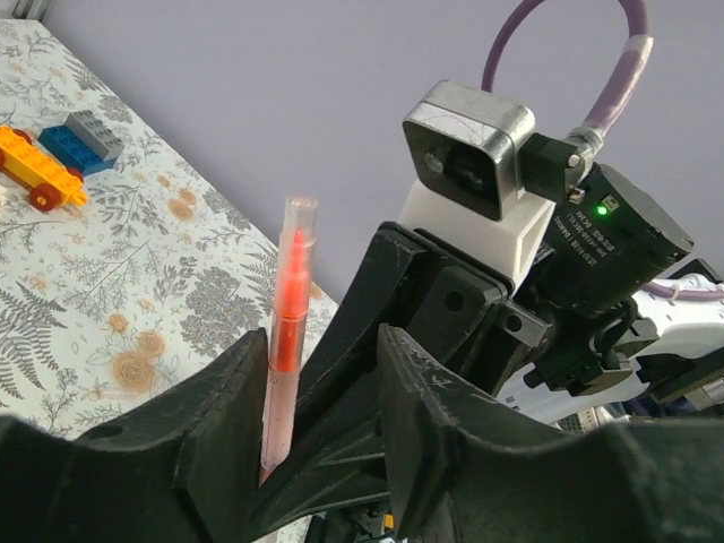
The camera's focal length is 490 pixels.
Point 98,236 appears at a camera distance of 52cm.
Seen from the camera, point 585,372 lies at a depth of 29cm.
How much farther point 96,235 is than point 246,496 from the camera: 43cm.
From where the picture was taken, point 419,341 is about 18cm away.
Point 110,493 appears at a camera distance of 4cm.
Seen from the camera, point 65,252 lies at a depth of 48cm.
Taking depth into account, point 246,496 and point 65,252 are 48cm apart.
